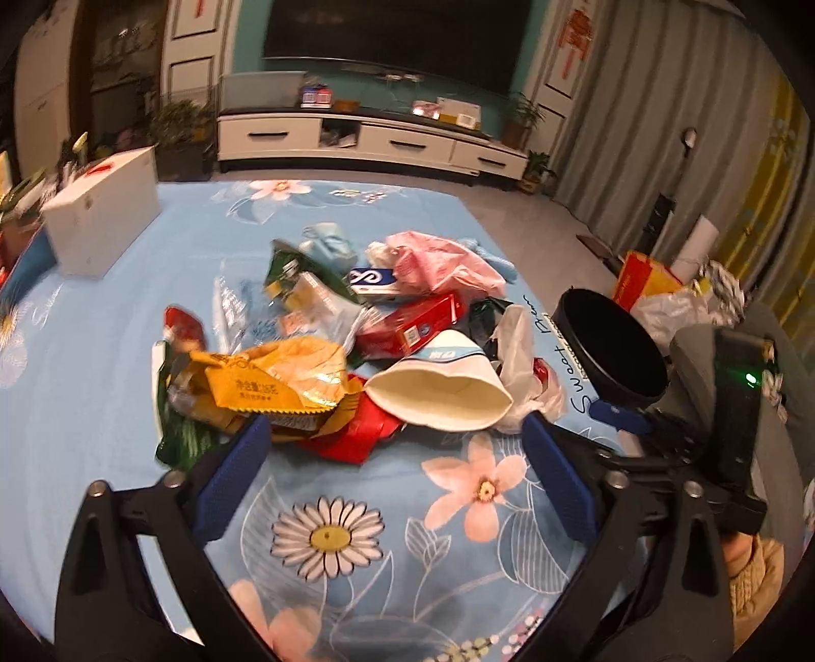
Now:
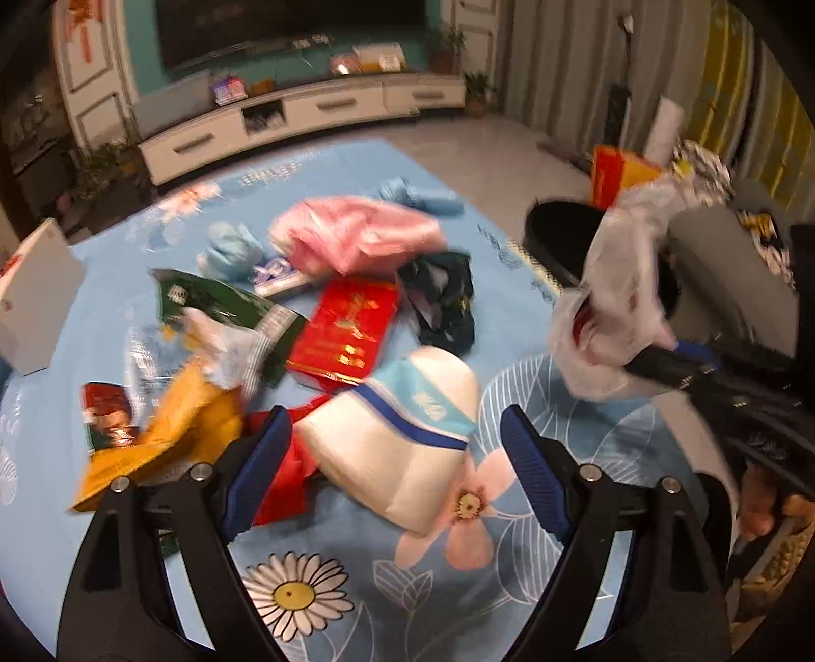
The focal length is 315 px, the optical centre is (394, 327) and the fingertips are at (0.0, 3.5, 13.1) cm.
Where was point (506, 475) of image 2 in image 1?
[516, 475]
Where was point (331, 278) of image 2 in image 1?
[419, 295]
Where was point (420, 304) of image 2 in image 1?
[478, 332]
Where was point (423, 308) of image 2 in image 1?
[478, 335]
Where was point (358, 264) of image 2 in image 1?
[449, 288]
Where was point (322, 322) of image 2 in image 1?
[397, 326]
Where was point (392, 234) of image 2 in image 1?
[475, 276]
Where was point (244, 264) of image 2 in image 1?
[345, 263]
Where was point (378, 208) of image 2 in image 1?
[467, 254]
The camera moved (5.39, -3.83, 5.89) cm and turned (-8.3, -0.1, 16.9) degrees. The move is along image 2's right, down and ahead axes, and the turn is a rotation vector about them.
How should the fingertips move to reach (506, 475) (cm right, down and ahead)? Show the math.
Same point in image 1: (516, 475)
Lens distortion: noticeable, but triangulation still works here
Without the rotation = (516, 475) rotated by (8.3, 0.1, -16.9) degrees = (541, 384)
Parallax in y = 384 - 475 = -91 px
Pixels from centre = 384 - 327 = 57 px
Depth = (focal length * move down - pixels from centre * move ahead) / parallax = (315 * (-3.83) - 57 * 5.89) / (-91) = (-1206.45 - 335.73) / (-91) = -1542.18 / (-91) = 16.9 cm
Right of the camera: about 6.9 cm
Down from the camera: about 9.1 cm
Offset = (right, down, depth) - fingertips = (6.9, 9.1, 16.9) - (0.0, 3.5, 13.1) = (6.9, 5.6, 3.8) cm
Between the fingers? no
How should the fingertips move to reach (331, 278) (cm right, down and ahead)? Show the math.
Same point in image 1: (419, 295)
Lens distortion: small
Without the rotation = (419, 295) rotated by (8.3, 0.1, -16.9) degrees = (403, 242)
Parallax in x = 403 - 331 = 72 px
Pixels from centre = 403 - 394 = 9 px
Depth = (focal length * move right - pixels from centre * move ahead) / parallax = (315 * 5.39 - 9 * 5.89) / 72 = (1697.85 - 53.01) / 72 = 1644.84 / 72 = 22.8 cm
Right of the camera = (x - centre x) * depth / focal length = (331 - 394) * 22.8 / 315 = -4.6 cm
Down from the camera = (y - centre y) * depth / focal length = (278 - 327) * 22.8 / 315 = -3.5 cm
Offset = (right, down, depth) - fingertips = (-4.6, -3.5, 22.8) - (0.0, 3.5, 13.1) = (-4.6, -7.0, 9.7) cm
Between the fingers? no
